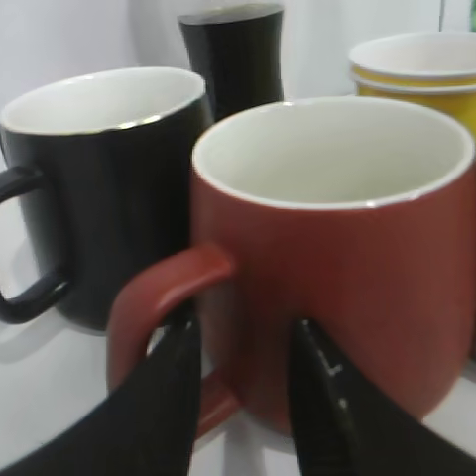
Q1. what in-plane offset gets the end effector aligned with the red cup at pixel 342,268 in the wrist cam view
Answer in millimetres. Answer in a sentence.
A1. That's 23 mm to the right and 22 mm up.

